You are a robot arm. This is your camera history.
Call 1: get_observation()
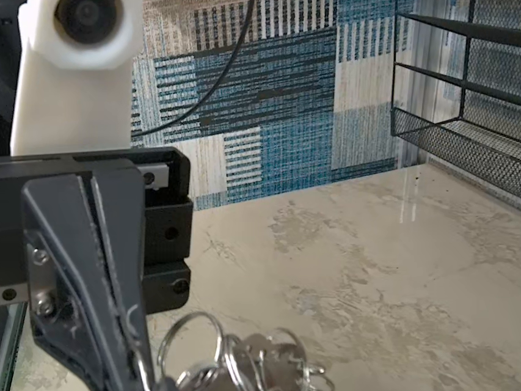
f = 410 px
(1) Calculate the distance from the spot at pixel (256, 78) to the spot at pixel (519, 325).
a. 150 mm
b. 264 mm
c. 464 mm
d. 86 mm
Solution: c
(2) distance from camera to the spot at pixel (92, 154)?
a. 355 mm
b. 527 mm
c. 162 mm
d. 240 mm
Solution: c
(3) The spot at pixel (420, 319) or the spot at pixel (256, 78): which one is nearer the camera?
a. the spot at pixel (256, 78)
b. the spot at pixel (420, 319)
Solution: b
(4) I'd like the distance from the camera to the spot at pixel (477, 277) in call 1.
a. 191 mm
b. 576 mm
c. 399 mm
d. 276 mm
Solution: b
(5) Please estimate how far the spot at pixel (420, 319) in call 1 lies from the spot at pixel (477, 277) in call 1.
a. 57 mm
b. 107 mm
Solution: b
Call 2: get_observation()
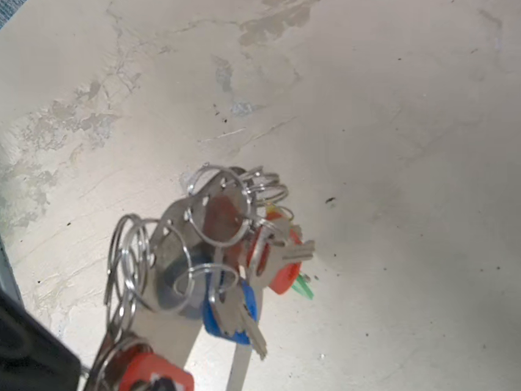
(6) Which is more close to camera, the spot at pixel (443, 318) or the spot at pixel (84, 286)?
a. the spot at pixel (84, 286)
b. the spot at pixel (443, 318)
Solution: b
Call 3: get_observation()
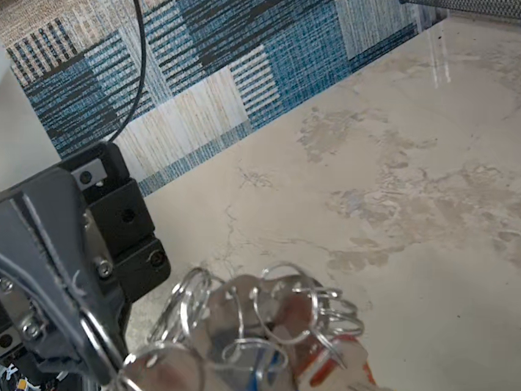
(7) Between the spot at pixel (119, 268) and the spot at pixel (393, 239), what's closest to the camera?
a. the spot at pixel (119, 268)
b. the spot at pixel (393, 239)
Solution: a
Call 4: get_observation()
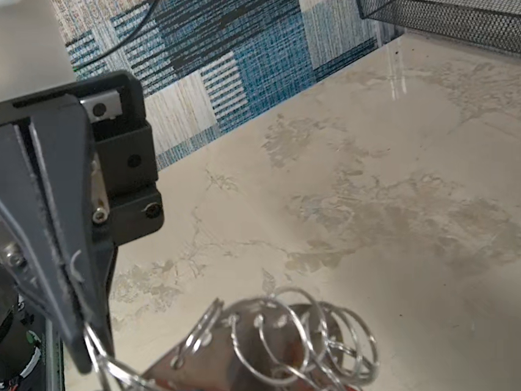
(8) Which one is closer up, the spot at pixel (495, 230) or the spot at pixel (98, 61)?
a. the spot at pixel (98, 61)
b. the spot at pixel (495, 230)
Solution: b
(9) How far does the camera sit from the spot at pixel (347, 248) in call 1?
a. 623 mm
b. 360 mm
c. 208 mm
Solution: a
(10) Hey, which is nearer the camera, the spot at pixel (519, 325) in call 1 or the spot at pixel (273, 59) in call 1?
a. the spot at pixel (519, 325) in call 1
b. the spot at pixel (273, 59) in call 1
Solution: a
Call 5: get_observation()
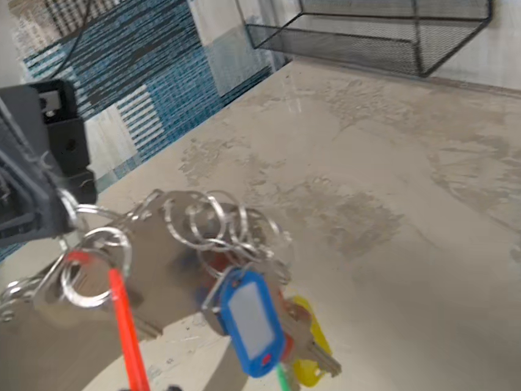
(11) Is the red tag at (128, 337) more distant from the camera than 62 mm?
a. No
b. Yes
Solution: b
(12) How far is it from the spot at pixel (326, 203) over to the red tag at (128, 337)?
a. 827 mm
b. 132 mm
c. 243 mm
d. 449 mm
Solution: d
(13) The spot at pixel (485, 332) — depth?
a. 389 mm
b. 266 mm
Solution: a
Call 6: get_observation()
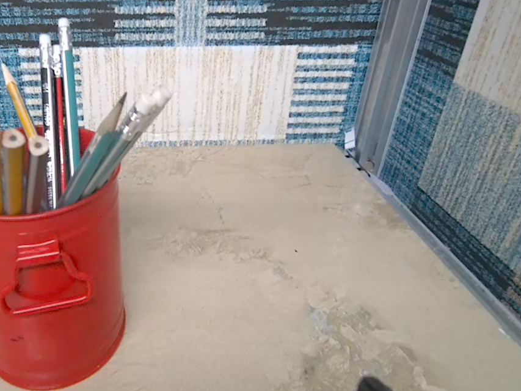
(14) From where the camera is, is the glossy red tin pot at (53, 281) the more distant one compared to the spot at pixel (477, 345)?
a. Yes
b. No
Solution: b
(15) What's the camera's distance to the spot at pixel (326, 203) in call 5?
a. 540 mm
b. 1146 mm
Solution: a
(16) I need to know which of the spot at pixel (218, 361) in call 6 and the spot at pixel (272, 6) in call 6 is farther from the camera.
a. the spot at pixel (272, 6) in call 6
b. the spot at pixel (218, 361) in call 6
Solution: a
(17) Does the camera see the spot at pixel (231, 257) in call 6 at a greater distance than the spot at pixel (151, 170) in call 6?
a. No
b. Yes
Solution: a
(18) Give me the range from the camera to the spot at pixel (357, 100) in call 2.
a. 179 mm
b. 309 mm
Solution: b
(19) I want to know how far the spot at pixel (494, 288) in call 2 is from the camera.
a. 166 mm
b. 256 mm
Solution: b
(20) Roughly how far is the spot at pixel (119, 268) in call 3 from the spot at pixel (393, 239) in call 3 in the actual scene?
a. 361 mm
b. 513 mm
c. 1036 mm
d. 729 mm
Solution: a
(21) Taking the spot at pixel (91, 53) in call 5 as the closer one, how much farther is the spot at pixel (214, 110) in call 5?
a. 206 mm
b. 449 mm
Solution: a
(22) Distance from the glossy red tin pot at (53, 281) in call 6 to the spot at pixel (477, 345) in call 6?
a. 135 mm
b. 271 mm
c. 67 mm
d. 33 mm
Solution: b
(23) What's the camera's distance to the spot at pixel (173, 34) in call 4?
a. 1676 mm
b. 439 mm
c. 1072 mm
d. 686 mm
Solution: d
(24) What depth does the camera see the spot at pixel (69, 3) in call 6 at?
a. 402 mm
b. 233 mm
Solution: a
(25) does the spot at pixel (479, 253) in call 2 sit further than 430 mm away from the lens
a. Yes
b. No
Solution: b
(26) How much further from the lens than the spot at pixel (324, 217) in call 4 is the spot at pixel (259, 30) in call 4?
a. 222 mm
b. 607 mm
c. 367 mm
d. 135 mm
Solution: a
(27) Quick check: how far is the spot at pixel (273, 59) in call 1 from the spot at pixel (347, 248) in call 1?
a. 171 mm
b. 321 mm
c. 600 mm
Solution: b
